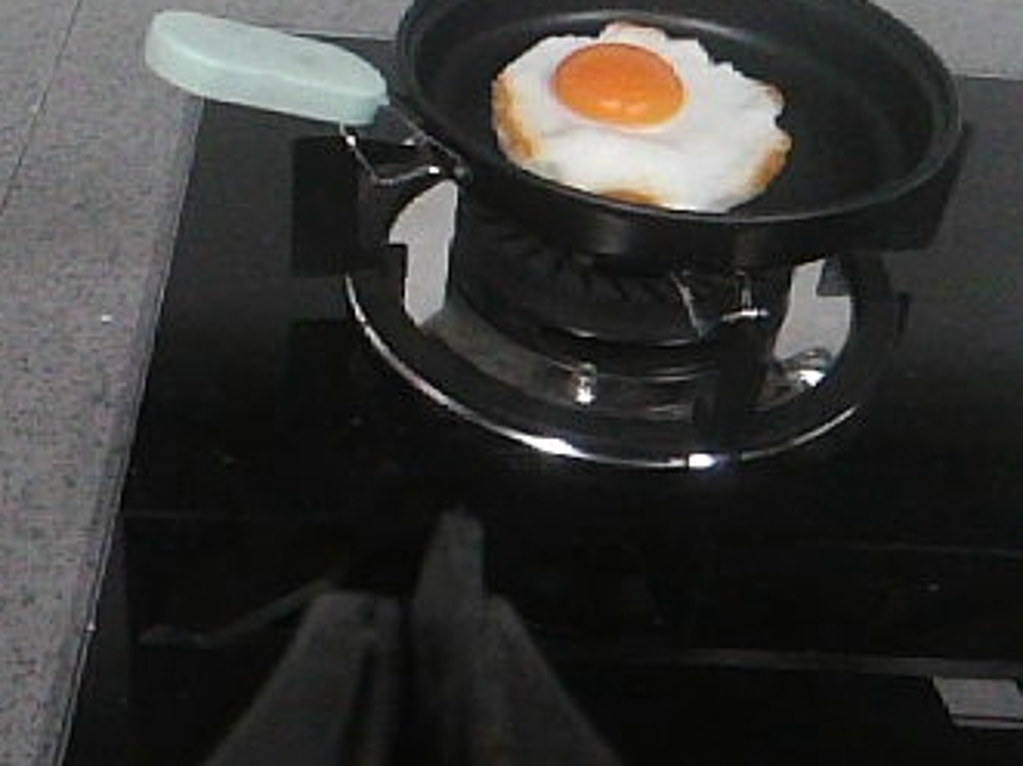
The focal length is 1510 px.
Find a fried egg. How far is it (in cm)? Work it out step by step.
Location: (625, 115)
Opposite edges: (499, 76), (785, 154)
Apparent span = √((785 - 499)² + (154 - 76)²) = 296 px
Actual span ≈ 8.9 cm
Distance = focal length × actual span / apparent span = 1510 × 8.9 / 296 = 45.4 cm
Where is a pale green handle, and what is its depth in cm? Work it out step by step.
Location: (214, 57)
Opposite edges: (145, 42), (383, 96)
Apparent span = √((383 - 145)² + (96 - 42)²) = 244 px
Actual span ≈ 6.3 cm
Distance = focal length × actual span / apparent span = 1510 × 6.3 / 244 = 39.0 cm
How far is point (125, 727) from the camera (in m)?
0.36
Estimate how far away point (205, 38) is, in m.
0.38
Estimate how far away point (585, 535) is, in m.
0.41
